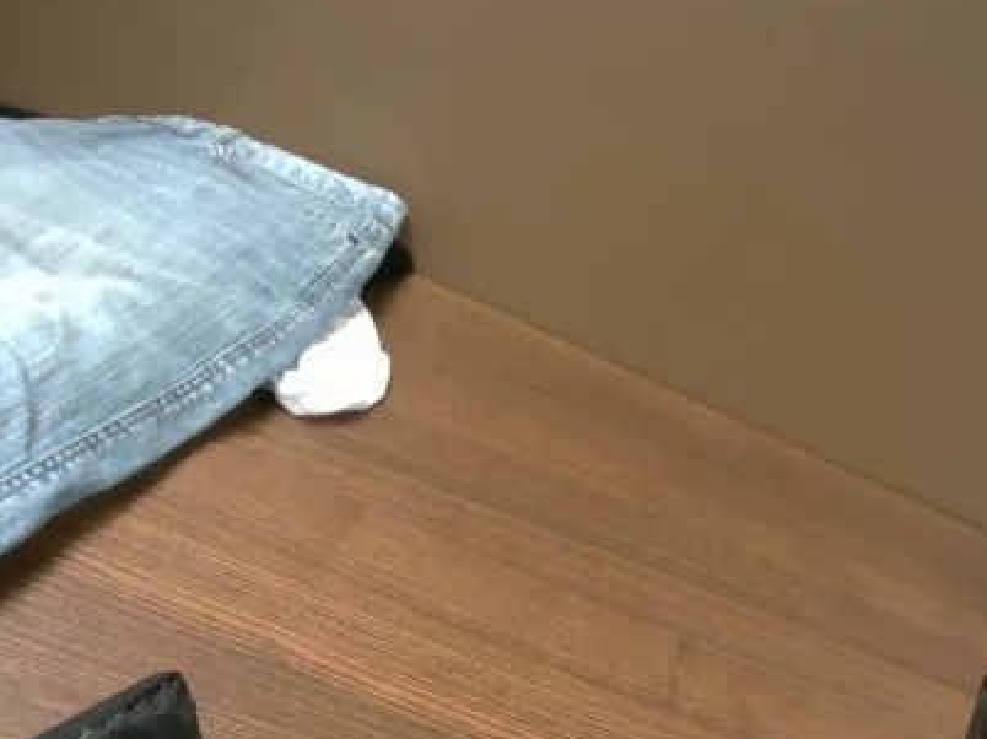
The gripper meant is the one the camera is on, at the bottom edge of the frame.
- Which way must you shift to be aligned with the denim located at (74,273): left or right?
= left
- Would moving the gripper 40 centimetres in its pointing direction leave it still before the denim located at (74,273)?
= No.
